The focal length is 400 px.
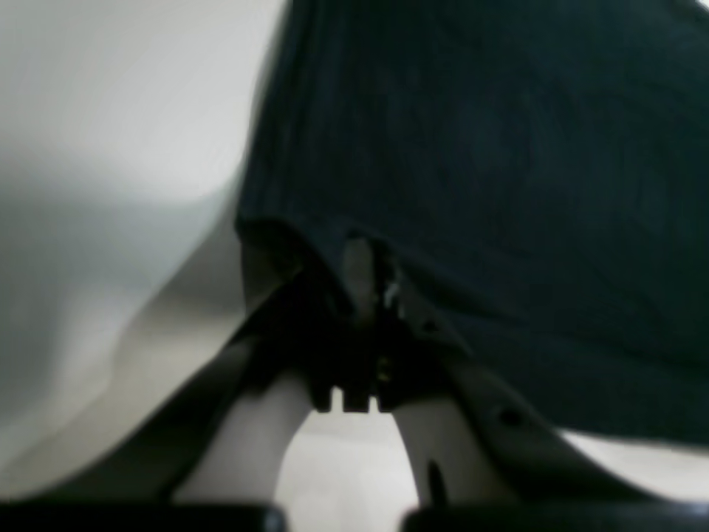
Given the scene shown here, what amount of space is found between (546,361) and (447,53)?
6.82 inches

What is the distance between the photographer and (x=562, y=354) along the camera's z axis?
0.616 ft

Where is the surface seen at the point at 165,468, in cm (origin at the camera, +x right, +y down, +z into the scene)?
(-2.4, 2.6, 5.1)

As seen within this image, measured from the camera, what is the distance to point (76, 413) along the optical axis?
0.150m

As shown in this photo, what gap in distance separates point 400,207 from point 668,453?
0.556 feet

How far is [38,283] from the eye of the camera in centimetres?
15.8

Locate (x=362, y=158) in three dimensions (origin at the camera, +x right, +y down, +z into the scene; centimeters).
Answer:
(0.4, -5.1, 19.3)

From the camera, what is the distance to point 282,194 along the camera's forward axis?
182 millimetres

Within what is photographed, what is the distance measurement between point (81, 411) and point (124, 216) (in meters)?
0.081

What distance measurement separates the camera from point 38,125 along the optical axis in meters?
0.174

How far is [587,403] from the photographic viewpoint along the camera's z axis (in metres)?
0.183

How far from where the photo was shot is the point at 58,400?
0.149m

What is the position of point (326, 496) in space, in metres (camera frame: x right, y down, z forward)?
(-0.012, 0.097, 0.167)

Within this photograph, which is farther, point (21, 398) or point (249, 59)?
point (249, 59)

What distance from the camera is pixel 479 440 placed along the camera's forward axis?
0.058 meters

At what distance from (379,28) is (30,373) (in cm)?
23.2

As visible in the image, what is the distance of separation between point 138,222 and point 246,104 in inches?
3.09

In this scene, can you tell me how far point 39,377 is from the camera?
15.0 cm

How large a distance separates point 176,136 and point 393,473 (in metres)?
0.184
